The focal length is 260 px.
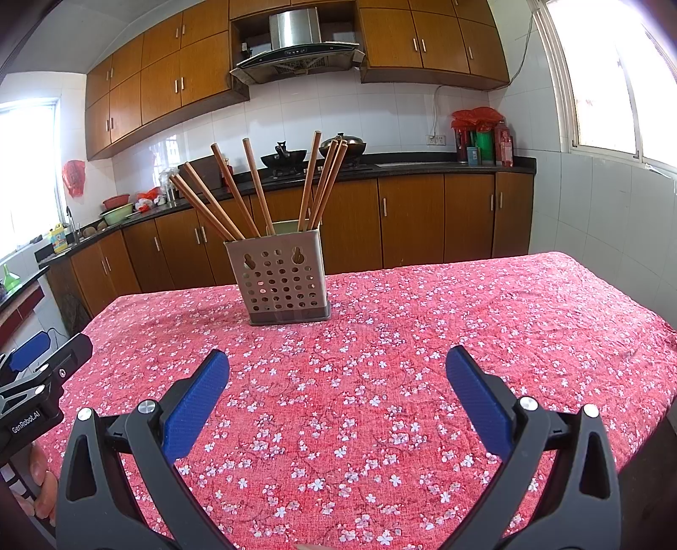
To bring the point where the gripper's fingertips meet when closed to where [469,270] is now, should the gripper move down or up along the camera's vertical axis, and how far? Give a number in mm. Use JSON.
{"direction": "up", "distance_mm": 47}

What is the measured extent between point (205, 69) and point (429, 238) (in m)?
1.96

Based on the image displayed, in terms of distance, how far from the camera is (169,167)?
1832mm

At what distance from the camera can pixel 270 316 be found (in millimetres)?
392

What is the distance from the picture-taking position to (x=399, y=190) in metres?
1.45

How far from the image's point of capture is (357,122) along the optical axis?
5.816ft

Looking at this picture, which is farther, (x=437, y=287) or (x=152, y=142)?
(x=152, y=142)

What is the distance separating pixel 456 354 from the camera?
0.10 meters

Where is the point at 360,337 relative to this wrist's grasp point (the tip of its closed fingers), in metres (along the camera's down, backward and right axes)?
(0.048, -0.217, 0.029)

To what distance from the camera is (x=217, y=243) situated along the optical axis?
5.113 feet

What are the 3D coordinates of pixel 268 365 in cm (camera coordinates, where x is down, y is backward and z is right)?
(11.4, -30.7, -8.8)

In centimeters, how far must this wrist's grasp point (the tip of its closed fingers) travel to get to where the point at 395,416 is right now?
15.0

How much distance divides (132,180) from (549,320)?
3009 mm

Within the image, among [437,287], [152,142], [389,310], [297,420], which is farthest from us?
[152,142]

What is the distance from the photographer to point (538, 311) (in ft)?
1.07

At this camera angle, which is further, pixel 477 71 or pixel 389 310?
pixel 477 71

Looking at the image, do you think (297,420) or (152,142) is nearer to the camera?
(297,420)

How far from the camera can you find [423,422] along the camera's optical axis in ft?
0.70

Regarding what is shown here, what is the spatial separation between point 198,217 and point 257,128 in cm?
87.9

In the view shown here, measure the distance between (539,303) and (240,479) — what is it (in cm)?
48.7

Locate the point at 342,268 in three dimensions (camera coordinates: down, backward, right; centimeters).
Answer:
(-4.5, -165.7, 2.4)

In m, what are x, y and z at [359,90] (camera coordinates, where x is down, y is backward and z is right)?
(-1.432, -1.659, 0.165)

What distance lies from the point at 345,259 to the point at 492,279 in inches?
47.91

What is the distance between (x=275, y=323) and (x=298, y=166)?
1483 mm

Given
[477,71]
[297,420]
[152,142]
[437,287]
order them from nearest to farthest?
[297,420]
[437,287]
[477,71]
[152,142]

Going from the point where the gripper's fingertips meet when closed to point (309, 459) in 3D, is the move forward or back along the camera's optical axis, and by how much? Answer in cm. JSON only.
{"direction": "forward", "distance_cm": 6.1}

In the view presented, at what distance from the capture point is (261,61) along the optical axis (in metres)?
1.19
